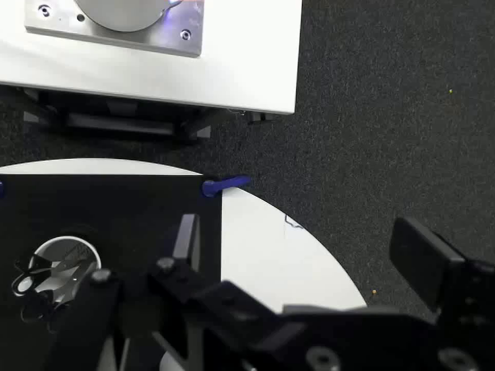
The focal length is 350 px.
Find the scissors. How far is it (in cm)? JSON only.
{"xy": [34, 276], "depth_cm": 45.0}
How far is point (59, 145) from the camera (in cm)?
121.4
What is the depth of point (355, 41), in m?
1.493
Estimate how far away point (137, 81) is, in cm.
54.9
